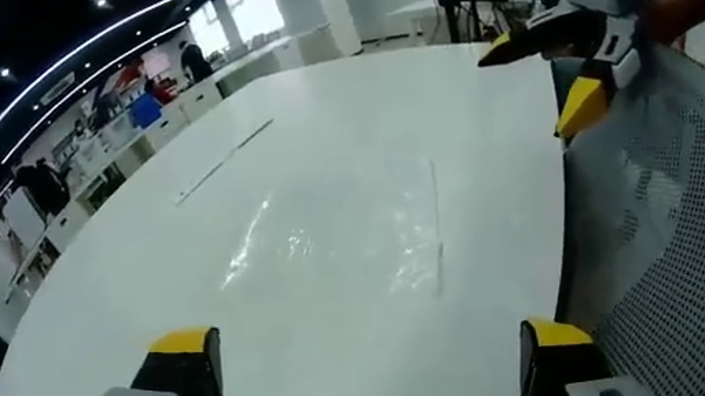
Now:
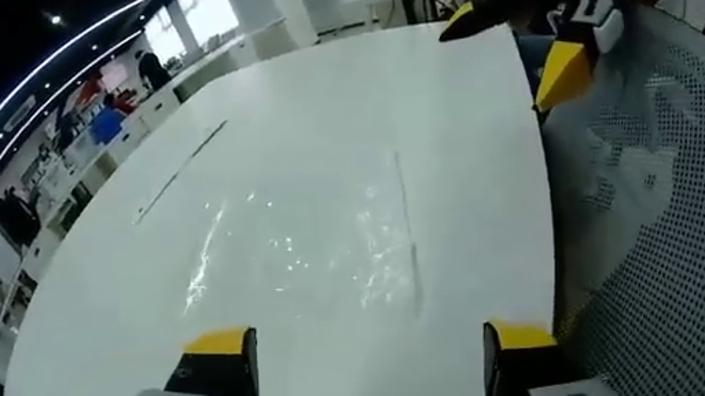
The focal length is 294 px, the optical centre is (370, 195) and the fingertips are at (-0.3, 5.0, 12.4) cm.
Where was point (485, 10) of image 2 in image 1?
[521, 40]
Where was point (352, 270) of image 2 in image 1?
[383, 262]
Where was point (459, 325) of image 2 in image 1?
[475, 316]
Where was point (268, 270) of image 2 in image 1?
[305, 257]
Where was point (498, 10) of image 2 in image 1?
[533, 41]
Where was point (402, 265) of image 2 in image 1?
[430, 261]
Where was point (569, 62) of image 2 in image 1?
[588, 96]
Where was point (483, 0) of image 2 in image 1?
[519, 31]
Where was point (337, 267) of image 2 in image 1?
[369, 259]
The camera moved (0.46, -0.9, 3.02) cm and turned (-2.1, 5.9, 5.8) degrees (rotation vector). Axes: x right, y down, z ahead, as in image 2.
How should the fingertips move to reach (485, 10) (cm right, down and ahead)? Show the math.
Match in image 1: (521, 40)
Lens distortion: too large to triangulate
Depth ~ 21.3 cm
Right of the camera ~ 10.4 cm
Down from the camera ~ -16.8 cm
Offset = (right, down, depth) - fingertips = (10.4, -16.8, 21.3) - (-0.3, 5.0, 12.4) = (10.7, -21.8, 8.9) cm
Is that point where the fingertips would close? no
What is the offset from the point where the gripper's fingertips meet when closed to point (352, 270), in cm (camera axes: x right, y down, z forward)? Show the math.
Match in image 1: (383, 262)
Lens distortion: small
Corrected for the turn = (383, 262) rotated by (2.1, -5.9, -5.8) degrees = (359, 251)
Disparity in y = 251 - 270 = -19 px
Pixels from centre = 251 - 195 = 56 px
Depth = (focal length * move down - pixels from centre * move ahead) / disparity = (294 * (-0.9) - 56 * 3.02) / (-19) = (-264.6 - 169.12) / (-19) = -433.72 / (-19) = 22.8 cm
Right of the camera = (x - centre x) * depth / focal length = (352 - 370) * 22.8 / 294 = -1.4 cm
Down from the camera = (y - centre y) * depth / focal length = (270 - 195) * 22.8 / 294 = 5.8 cm
Offset = (right, down, depth) - fingertips = (-1.4, 5.8, 22.8) - (-0.3, 5.0, 12.4) = (-1.1, 0.8, 10.4) cm
Is that point where the fingertips would close? no
